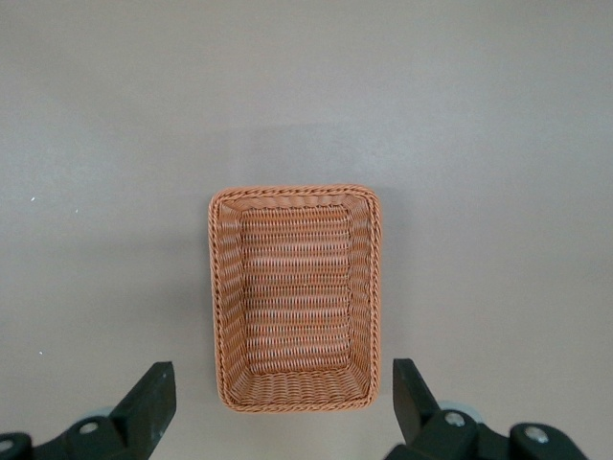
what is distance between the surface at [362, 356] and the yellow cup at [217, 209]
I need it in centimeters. Not found
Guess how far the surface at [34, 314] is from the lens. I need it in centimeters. 59.0
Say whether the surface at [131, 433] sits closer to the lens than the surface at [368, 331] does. Yes
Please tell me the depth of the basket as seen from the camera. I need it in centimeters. 58.9
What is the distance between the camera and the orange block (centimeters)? No orange block in view
